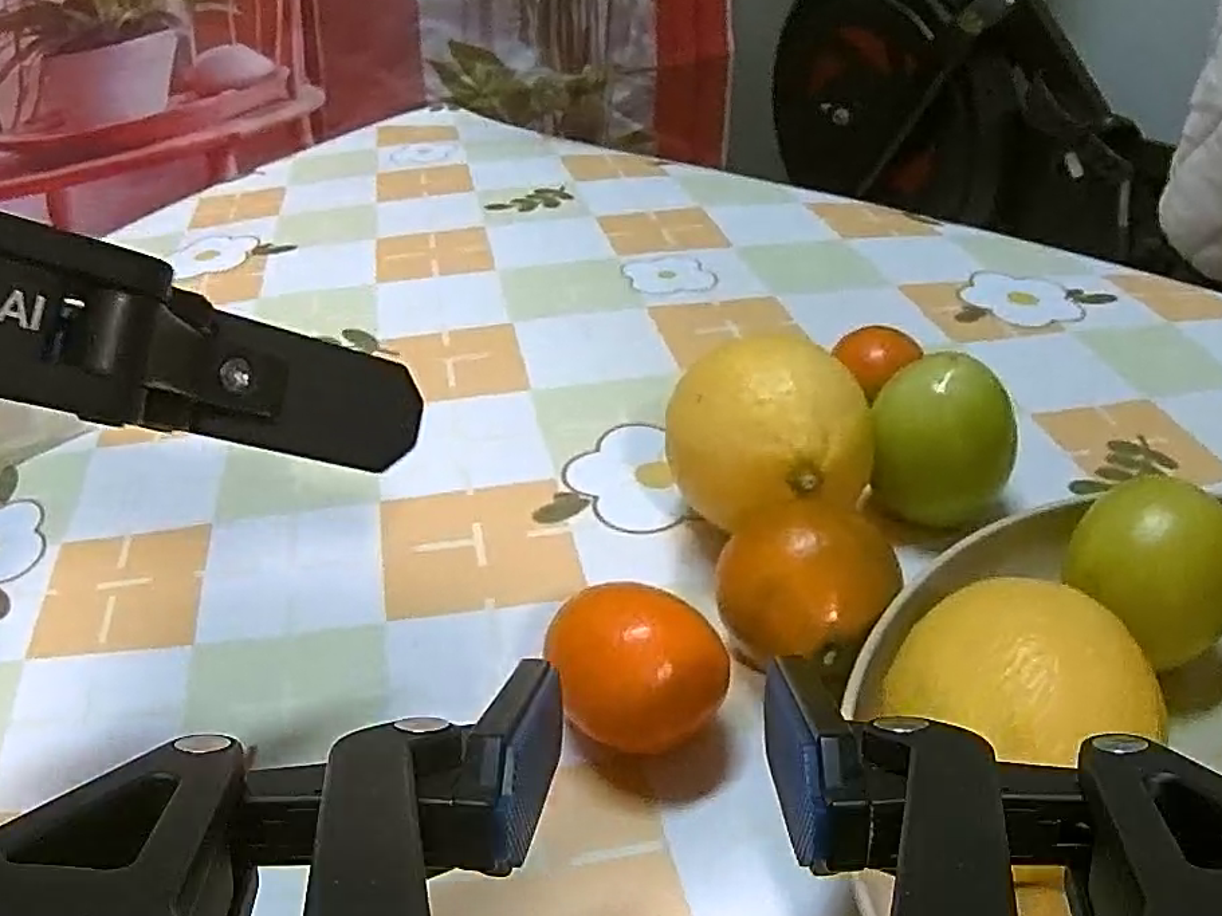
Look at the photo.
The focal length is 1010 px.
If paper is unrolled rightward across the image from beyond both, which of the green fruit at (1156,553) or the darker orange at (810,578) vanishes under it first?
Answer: the darker orange
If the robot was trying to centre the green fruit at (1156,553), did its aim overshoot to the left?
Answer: yes
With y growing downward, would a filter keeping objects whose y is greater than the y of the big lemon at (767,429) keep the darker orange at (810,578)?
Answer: yes
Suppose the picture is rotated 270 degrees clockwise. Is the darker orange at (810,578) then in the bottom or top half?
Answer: top
